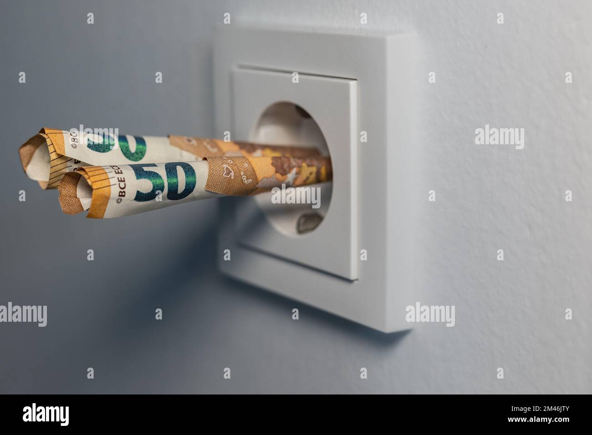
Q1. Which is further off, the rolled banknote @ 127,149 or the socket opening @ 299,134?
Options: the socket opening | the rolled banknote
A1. the socket opening

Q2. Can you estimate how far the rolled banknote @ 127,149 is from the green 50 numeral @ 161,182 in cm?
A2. 3 cm.

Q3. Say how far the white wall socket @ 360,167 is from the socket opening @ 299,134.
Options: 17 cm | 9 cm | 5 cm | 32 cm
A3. 5 cm

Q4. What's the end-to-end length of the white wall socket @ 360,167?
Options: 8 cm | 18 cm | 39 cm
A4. 8 cm

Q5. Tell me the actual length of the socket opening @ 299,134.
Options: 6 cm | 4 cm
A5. 4 cm

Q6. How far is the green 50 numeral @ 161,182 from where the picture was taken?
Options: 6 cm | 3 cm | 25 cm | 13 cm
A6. 25 cm

